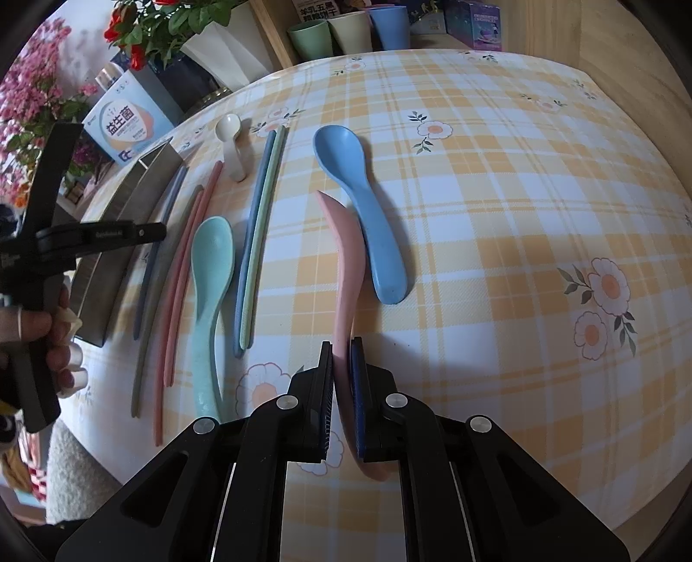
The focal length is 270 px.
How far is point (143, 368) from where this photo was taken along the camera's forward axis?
0.532 ft

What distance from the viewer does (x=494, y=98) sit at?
0.194m

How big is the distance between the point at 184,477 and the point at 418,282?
0.129 m

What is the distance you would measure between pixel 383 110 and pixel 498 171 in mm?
131

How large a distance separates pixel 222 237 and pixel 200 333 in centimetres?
6.8

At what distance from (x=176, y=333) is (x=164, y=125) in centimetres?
63.2

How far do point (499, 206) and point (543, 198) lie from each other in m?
0.038

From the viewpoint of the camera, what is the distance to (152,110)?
1.390ft

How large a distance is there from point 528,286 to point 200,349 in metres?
0.182

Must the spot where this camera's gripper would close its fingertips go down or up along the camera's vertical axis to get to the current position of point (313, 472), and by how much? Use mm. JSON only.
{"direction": "down", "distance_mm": 54}

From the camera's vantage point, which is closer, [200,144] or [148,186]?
[148,186]

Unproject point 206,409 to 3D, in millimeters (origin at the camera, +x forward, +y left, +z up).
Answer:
(119, 72, -65)

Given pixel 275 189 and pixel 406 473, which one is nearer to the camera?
pixel 406 473

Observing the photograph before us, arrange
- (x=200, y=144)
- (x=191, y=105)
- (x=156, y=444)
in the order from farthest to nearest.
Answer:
(x=191, y=105) → (x=200, y=144) → (x=156, y=444)

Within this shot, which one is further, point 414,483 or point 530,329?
point 530,329

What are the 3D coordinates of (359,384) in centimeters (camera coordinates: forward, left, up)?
(8.4, -0.6, -3.2)

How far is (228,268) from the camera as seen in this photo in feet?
0.528

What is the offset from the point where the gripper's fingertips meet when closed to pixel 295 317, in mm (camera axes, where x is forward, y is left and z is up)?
(17, 26, 20)

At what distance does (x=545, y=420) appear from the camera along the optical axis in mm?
87

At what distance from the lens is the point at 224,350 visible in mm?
149

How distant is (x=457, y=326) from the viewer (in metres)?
0.120

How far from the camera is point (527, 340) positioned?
0.349ft

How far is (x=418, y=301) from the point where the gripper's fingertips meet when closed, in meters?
0.048

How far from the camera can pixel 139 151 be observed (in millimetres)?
523

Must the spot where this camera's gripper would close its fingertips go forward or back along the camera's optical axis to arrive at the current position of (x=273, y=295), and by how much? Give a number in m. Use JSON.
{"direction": "forward", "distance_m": 0.027}

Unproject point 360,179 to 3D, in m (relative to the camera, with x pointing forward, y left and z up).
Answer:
(0.168, -0.013, 0.072)

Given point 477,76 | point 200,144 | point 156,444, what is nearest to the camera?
point 156,444
